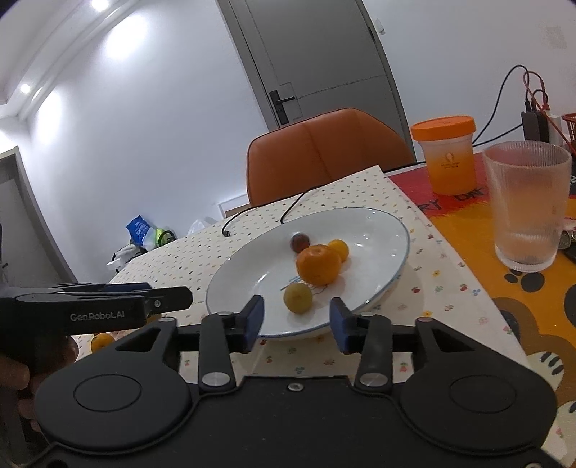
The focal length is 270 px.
Would the centre of the photo get closer to the orange-lidded cup if the orange-lidded cup were nudged slightly leftward? yes
Is the orange-lidded cup neither left of the centre nor in the exact middle of the photo? yes
